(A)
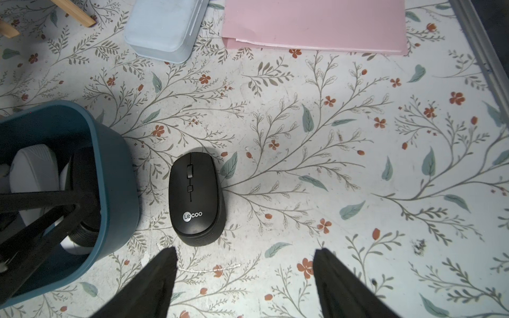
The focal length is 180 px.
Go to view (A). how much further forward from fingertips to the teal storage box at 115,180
Approximately 0.086 m.
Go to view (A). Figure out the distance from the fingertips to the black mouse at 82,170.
Approximately 0.202 m.
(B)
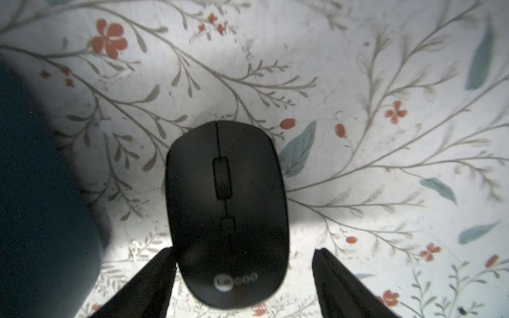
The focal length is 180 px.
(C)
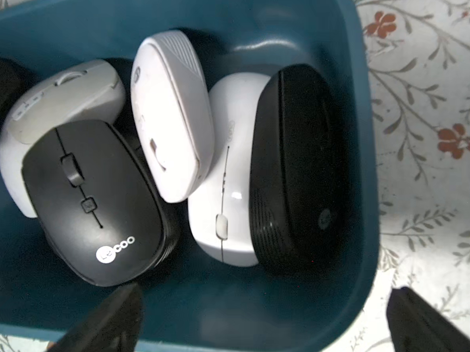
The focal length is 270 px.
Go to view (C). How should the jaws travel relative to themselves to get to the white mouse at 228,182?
Left by 0.023 m, then up by 0.006 m, then forward by 0.062 m.
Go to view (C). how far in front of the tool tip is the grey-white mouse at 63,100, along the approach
Approximately 0.092 m.
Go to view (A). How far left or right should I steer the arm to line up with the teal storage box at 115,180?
Left by 0.132 m.
